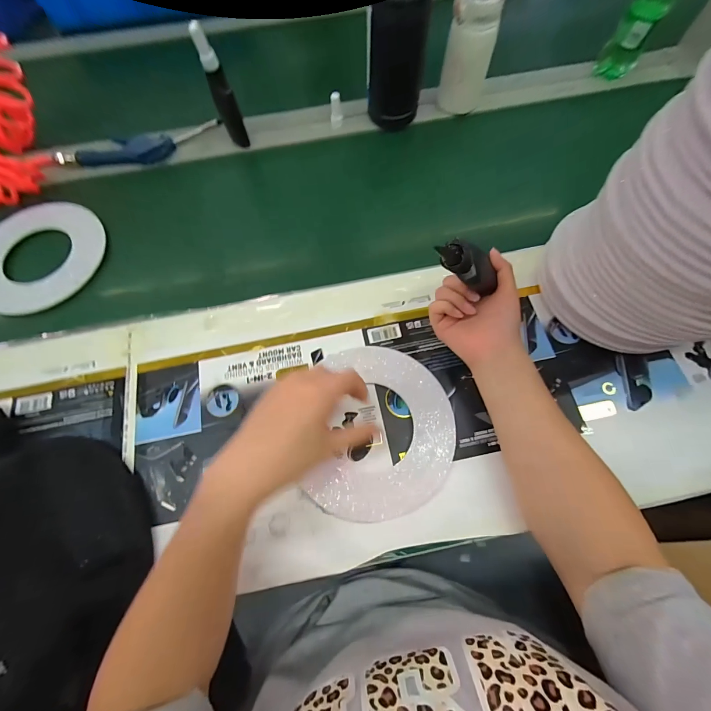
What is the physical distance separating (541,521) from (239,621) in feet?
1.41

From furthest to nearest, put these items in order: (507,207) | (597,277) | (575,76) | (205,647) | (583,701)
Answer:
(507,207) > (575,76) > (597,277) > (205,647) > (583,701)

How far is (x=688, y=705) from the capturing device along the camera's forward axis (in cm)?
19.7

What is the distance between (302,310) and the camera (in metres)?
0.44

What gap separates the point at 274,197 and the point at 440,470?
1.901ft

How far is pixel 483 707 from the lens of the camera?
222 millimetres

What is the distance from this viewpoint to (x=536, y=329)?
427 millimetres

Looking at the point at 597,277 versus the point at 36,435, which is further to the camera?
the point at 36,435

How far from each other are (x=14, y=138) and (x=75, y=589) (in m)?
0.72

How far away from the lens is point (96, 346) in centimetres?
43.2

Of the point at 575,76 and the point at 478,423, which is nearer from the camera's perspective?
the point at 478,423

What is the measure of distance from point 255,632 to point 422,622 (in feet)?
0.92

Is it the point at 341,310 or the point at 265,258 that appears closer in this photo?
the point at 341,310

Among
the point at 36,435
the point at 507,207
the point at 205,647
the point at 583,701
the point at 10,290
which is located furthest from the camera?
the point at 507,207

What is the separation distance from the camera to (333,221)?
73.5 cm

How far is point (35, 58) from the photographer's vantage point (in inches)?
23.92

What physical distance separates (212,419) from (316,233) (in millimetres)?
489

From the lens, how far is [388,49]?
0.48 metres

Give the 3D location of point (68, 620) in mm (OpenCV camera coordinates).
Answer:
(-246, 227, 285)

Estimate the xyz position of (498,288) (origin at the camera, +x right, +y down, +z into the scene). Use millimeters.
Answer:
(156, -74, 356)

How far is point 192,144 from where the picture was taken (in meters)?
0.56

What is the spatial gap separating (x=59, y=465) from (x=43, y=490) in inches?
1.18

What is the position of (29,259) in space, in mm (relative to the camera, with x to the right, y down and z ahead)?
(-476, -141, 479)
